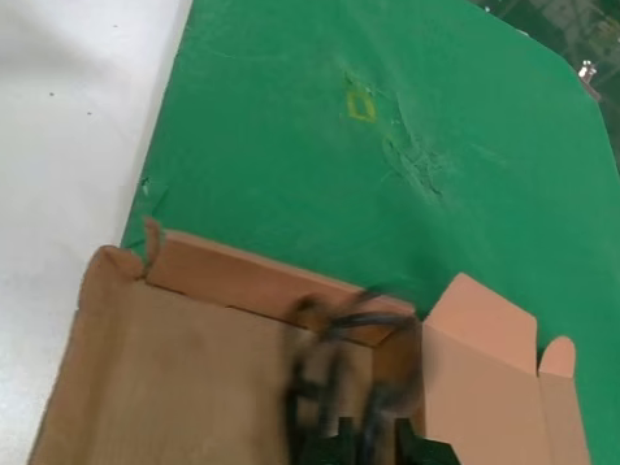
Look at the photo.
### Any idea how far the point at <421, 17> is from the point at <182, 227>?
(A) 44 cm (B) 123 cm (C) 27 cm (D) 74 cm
(A)

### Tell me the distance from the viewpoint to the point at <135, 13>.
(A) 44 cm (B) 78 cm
(A)

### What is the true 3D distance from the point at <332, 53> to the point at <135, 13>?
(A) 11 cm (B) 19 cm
(B)

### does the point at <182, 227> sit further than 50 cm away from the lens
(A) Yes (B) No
(B)

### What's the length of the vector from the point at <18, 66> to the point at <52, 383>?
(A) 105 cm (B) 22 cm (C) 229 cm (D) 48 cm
(B)

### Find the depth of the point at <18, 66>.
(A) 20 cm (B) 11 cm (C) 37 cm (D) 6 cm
(C)

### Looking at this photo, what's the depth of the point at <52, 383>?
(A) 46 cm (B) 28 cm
(B)

